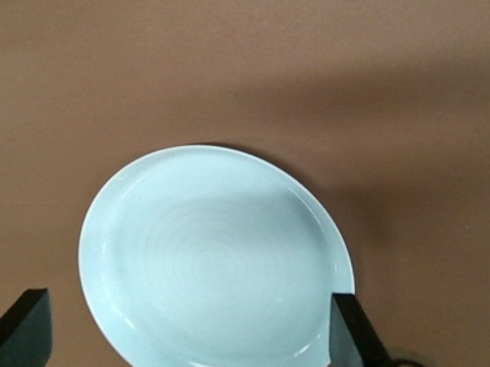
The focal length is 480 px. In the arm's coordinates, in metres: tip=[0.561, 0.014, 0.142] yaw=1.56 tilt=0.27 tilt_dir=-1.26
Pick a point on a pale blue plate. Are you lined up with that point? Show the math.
Pale blue plate: at (214, 262)
Spot straight below the gripper: (263, 183)
Offset right in the image ~ -0.034 m
Offset up in the image ~ -0.060 m
Image right, in the arm's axes = (cos(yaw), sin(yaw)) = (cos(1.56), sin(1.56)) = (0.011, 1.000)
Image up, in the arm's axes = (-sin(yaw), cos(yaw)) = (-1.000, 0.011)
Move = offset right * image right + offset up * image up = -0.034 * (0.011, 1.000) + (-0.060) * (-1.000, 0.011) = (0.060, -0.035) m
Goal = tip + move = (0.561, 0.014) + (0.060, -0.035) = (0.621, -0.021) m
Length of the move = sqrt(0.060**2 + (-0.035)**2) = 0.069 m
Lined up (within 0.02 m)? 0.069 >= 0.02, so no
